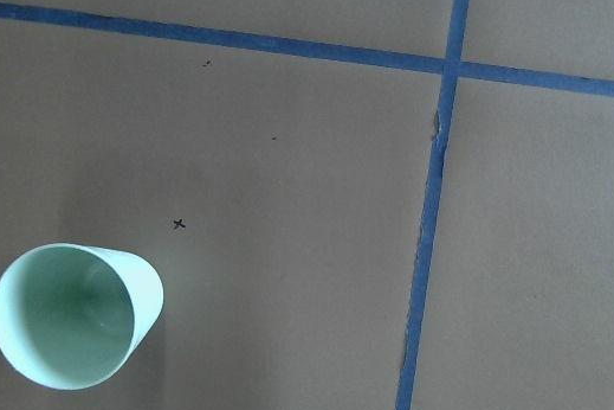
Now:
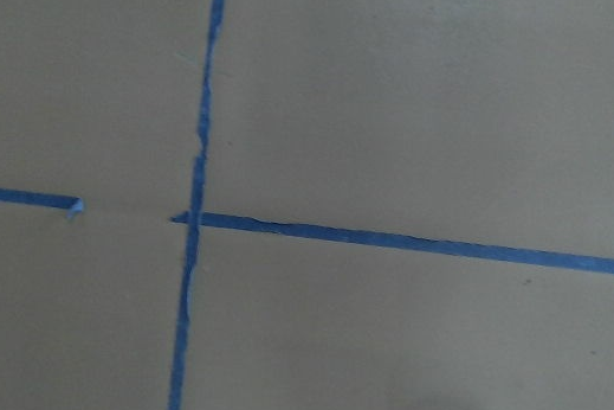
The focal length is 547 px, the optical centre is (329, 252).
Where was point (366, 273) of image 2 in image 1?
[35, 51]
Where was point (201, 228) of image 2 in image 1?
out of view
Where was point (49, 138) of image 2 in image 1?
out of view
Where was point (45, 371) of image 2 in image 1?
out of view
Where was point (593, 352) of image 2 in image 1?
[273, 138]
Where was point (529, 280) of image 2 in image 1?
[208, 61]
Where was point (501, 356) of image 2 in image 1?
[179, 142]
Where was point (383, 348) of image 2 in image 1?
[55, 135]
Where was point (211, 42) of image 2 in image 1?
out of view
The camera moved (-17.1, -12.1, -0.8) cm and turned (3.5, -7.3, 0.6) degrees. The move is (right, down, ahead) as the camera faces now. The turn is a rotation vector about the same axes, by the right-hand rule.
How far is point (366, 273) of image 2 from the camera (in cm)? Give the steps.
Same point in image 1: (35, 51)
Lens distortion: small
With the camera's turn undone = (35, 51) rotated by (-3.5, 7.3, -0.6) degrees = (122, 101)
Shift in x = 122 − 366 = -244 px
Pixels from centre = 122 − 329 = -207 px
Depth = (focal length × move right − pixels from centre × move ahead) ÷ shift = (547 × (-17.1) − (-207) × (-0.8)) ÷ (-244) = (-9353.7 − 165.6) ÷ (-244) = -9519.3 ÷ (-244) = 39.0 cm
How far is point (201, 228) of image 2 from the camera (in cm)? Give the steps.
Same point in image 1: out of view, so can't triangulate
Estimated depth ≈ 40.6 cm
